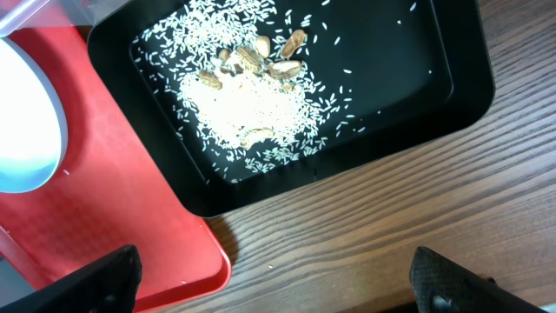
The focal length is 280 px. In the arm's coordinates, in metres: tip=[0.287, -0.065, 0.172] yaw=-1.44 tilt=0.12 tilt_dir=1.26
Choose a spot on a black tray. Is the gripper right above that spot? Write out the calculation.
Black tray: at (418, 104)
Where the gripper would land: (298, 122)
Gap right in the picture ~ 0.102 m
Gap up in the picture ~ 0.020 m
Picture right, in the arm's axes = (cos(yaw), sin(yaw)) = (cos(-1.44), sin(-1.44)) = (0.130, -0.991)
Picture up, in the arm's axes = (-sin(yaw), cos(yaw)) = (0.991, 0.130)
Move = gap right * picture right + gap up * picture up = 0.102 * (0.130, -0.991) + 0.020 * (0.991, 0.130) = (0.033, -0.098) m
New position = tip + move = (0.287, -0.065) + (0.033, -0.098) = (0.320, -0.163) m
Distance to move = sqrt(0.033**2 + (-0.098)**2) = 0.103 m
Lined up (within 0.02 m)? 0.103 >= 0.02, so no
